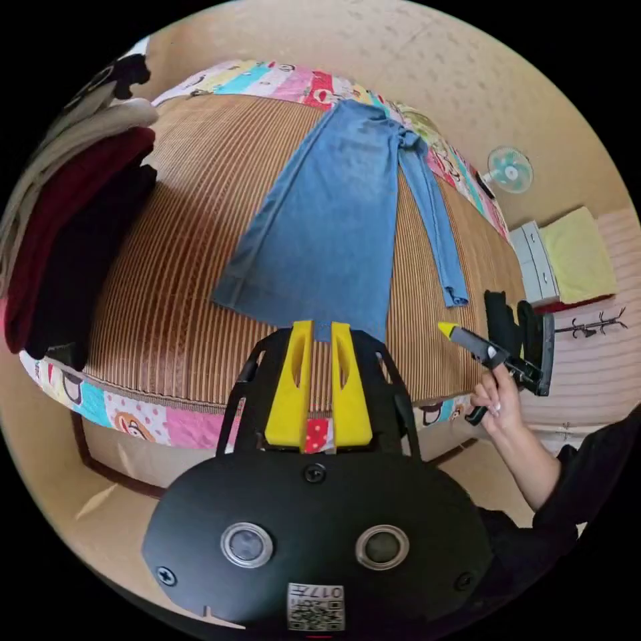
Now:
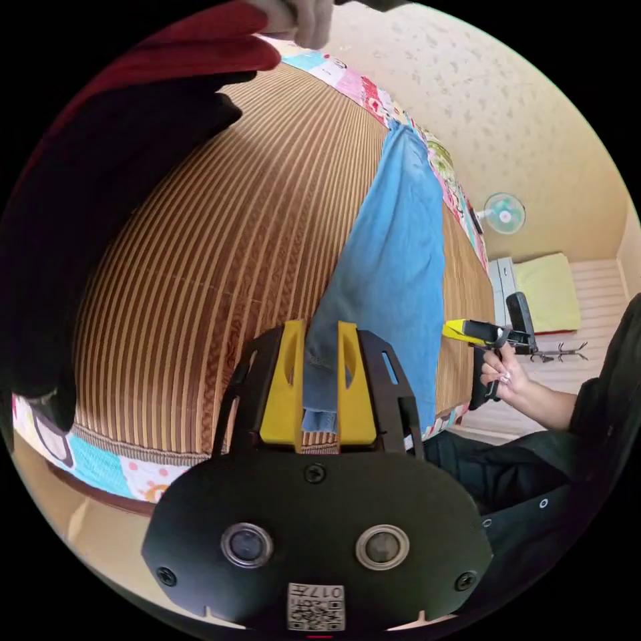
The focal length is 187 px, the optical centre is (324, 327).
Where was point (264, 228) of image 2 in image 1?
[175, 245]
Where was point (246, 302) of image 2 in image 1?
[162, 296]
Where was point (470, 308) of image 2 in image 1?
[475, 278]
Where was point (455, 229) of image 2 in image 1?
[444, 193]
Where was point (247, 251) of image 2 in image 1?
[164, 264]
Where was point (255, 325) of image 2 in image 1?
[166, 310]
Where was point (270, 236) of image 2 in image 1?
[178, 249]
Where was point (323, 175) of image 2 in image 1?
[230, 185]
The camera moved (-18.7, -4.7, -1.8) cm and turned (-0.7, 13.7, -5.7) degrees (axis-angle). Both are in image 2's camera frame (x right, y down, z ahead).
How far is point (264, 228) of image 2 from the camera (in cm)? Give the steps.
Match in image 1: (175, 245)
Lens distortion: too large to triangulate
Estimated depth ~ 16.7 cm
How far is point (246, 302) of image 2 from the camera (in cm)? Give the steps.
Match in image 1: (162, 296)
Lens distortion: too large to triangulate
Estimated depth ~ 15.5 cm
